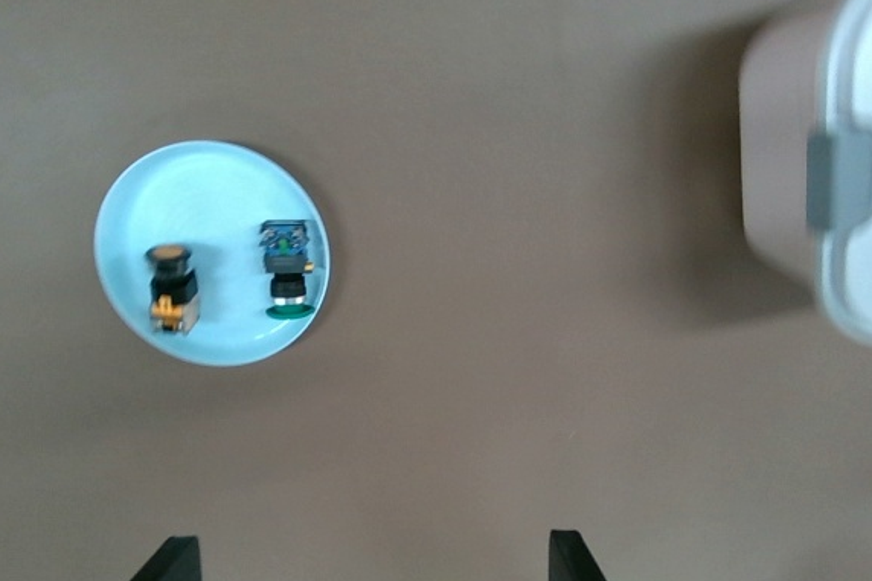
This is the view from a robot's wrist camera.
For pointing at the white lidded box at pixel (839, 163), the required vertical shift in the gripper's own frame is up.
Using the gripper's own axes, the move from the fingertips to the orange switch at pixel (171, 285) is 0.183 meters to the left, 0.065 meters up and 0.305 meters forward.
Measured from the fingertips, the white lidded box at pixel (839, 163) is 0.344 meters away.
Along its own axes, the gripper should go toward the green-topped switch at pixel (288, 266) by 0.091 meters to the left and 0.081 meters up.
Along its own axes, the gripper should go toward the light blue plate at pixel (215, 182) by 0.150 meters to the left and 0.148 meters up.
